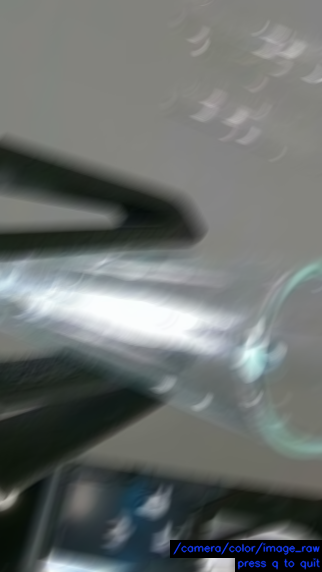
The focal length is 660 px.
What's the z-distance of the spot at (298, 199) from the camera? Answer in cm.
51
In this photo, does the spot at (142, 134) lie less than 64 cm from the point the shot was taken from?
Yes.
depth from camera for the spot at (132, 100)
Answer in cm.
46
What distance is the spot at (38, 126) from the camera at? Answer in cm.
49
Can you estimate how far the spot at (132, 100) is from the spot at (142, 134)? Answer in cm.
3
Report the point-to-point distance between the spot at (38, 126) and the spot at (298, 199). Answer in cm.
21
